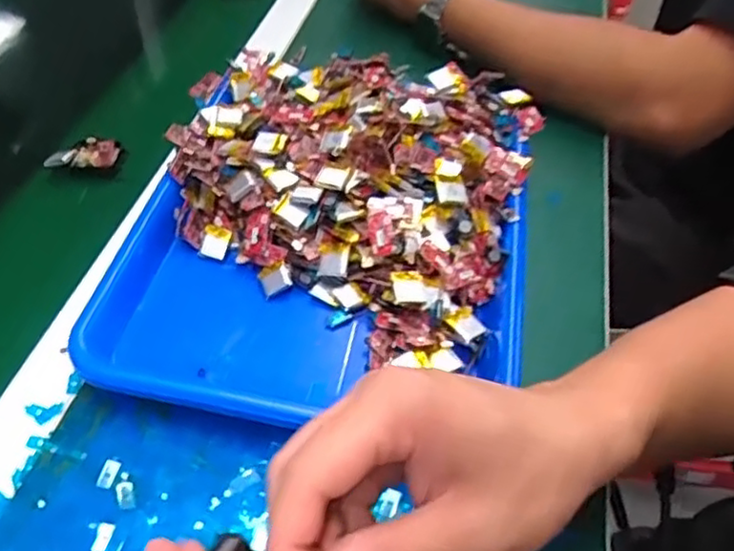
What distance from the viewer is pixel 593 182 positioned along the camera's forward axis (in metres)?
0.55

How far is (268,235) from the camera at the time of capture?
432 millimetres

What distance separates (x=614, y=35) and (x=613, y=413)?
1.189 feet

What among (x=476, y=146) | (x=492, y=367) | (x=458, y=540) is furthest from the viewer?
(x=476, y=146)

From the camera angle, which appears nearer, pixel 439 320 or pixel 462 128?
pixel 439 320

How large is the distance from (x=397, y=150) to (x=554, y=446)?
0.26 metres

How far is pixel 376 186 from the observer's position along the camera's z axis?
1.424 feet

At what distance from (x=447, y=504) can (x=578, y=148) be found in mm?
421

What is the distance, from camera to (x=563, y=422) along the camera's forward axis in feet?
0.79

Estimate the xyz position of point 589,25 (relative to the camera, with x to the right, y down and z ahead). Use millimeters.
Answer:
(169, -193, 543)

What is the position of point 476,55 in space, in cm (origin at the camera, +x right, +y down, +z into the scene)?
(9.8, -20.1, 63.4)

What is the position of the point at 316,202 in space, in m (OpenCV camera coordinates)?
(-0.033, -0.046, 0.424)

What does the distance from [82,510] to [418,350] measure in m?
0.20

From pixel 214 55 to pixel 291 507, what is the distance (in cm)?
123.7

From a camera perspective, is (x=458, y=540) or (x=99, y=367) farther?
(x=99, y=367)

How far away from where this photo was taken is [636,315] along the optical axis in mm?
819

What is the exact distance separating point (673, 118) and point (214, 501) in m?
0.44

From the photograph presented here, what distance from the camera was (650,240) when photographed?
30.39 inches

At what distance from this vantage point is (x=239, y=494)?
1.103 feet

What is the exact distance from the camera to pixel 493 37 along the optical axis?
1.993ft

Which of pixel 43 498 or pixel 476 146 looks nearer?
pixel 43 498

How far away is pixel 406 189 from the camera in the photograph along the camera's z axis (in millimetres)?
439

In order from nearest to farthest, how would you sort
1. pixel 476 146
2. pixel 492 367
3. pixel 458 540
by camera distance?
pixel 458 540, pixel 492 367, pixel 476 146
